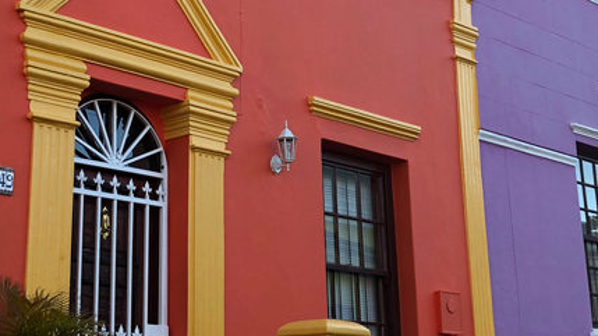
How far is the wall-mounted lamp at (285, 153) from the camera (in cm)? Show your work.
Endpoints: (289, 126), (277, 175)
True size: about 37.7 cm
Size in pixels = sqrt((289 - 277)^2 + (175 - 126)^2) = 50 px
Focal length: about 1180 px
Distance = focal length * true size / size in pixels = 1180 * 37.7 / 50 = 889.7 cm
